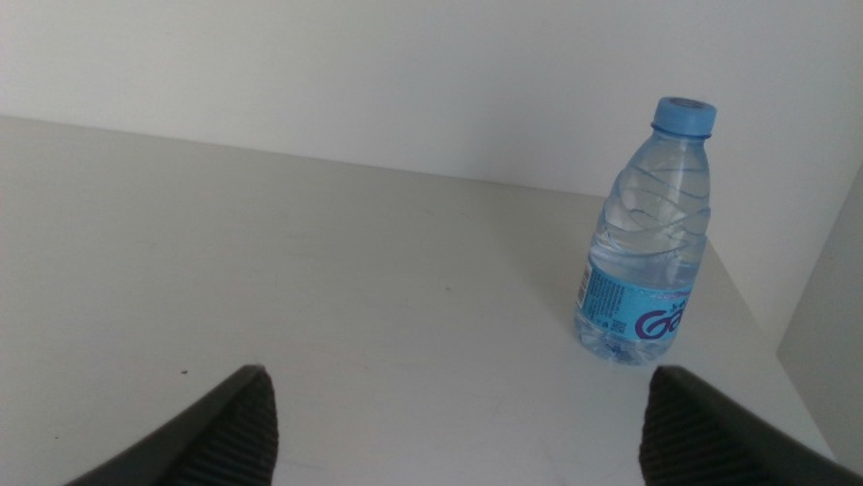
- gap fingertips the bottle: 26.1 centimetres
